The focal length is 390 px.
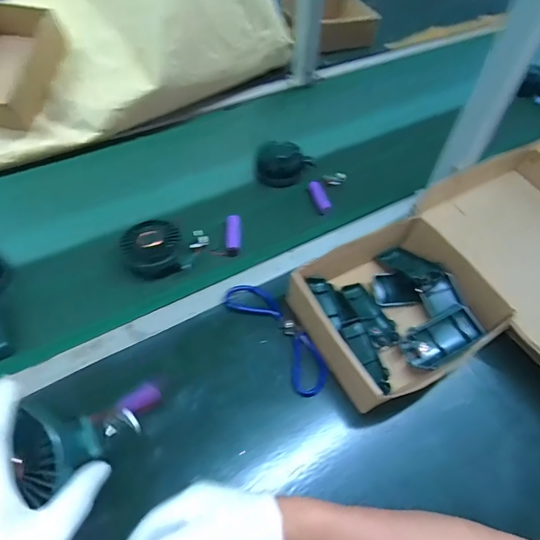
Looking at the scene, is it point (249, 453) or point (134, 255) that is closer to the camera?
point (249, 453)

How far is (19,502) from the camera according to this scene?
0.880 ft

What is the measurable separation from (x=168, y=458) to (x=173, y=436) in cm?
2.2

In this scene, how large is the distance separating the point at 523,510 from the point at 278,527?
0.904 feet

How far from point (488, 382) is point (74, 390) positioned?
480 mm

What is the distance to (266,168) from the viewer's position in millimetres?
681

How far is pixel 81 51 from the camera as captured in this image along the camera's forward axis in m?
0.726

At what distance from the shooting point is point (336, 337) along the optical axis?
0.414 metres

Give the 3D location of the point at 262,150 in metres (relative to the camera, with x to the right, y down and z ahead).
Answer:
(-0.014, -0.210, 0.678)

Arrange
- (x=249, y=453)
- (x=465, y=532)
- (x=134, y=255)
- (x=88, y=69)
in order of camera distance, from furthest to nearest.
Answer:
(x=88, y=69)
(x=134, y=255)
(x=249, y=453)
(x=465, y=532)

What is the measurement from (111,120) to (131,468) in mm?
581

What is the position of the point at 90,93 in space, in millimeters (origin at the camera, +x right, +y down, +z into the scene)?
(-325, -319, 700)

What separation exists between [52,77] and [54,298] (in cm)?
40.8

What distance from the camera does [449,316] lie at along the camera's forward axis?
473mm

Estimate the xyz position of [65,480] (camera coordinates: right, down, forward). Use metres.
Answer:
(-0.150, 0.155, 0.284)

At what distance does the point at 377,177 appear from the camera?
0.649 meters

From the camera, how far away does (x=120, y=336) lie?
476 millimetres

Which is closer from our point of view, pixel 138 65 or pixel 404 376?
pixel 404 376

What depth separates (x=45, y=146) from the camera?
0.687m

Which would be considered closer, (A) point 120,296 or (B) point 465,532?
(B) point 465,532

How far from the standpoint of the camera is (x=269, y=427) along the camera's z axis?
16.95 inches

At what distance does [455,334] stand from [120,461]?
0.404 m

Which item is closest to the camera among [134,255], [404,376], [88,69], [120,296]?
[404,376]
